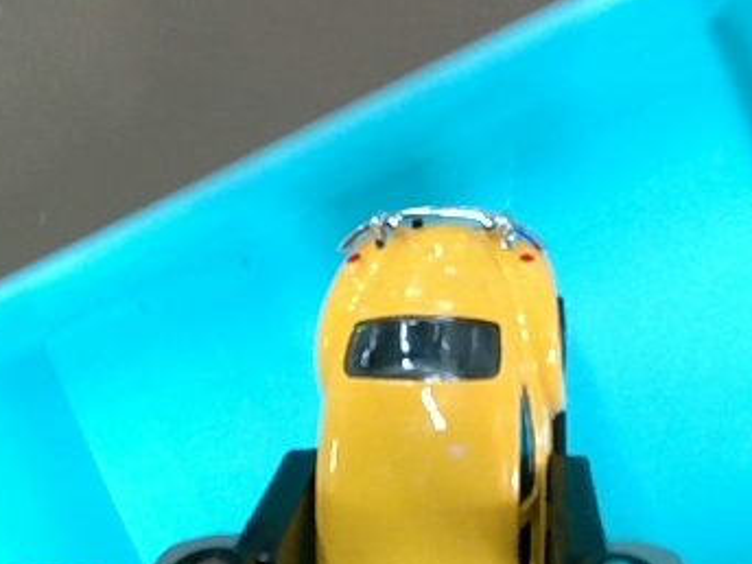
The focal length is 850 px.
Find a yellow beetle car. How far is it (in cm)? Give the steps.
Position in the image: (440, 335)
Edge pixels: (318, 462), (547, 462)
Apparent size = 547 - 318 = 229 px
Physical size ≈ 4.0 cm
Depth = focal length * physical size / apparent size = 850 * 4.0 / 229 = 14.8 cm
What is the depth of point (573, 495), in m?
0.140
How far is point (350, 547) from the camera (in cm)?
14.0
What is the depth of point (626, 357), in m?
0.292
